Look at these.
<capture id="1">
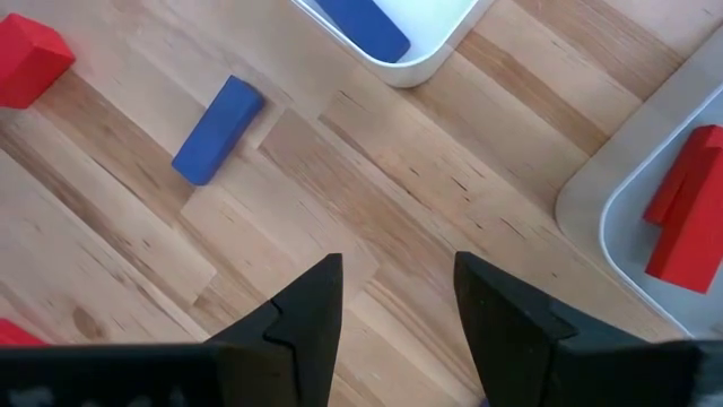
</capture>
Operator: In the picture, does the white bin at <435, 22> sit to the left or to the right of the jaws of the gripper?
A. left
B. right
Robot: B
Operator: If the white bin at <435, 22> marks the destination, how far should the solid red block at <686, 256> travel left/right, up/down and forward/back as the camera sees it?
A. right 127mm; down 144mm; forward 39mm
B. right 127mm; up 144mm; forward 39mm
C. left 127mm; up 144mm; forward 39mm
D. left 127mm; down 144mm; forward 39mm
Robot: C
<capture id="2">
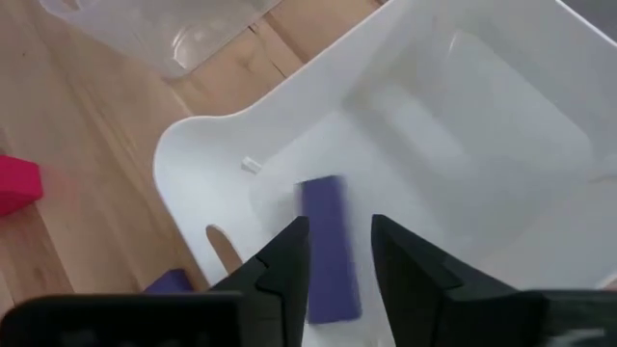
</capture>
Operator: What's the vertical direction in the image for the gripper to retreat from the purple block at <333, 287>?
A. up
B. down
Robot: A
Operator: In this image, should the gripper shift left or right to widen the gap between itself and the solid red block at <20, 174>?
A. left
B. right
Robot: B
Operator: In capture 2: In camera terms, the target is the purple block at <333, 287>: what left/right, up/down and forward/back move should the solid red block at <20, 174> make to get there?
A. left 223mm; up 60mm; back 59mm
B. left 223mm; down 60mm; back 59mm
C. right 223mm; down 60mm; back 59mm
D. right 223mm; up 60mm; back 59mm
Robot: C
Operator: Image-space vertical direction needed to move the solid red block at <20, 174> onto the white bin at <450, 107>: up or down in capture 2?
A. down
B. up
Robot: B
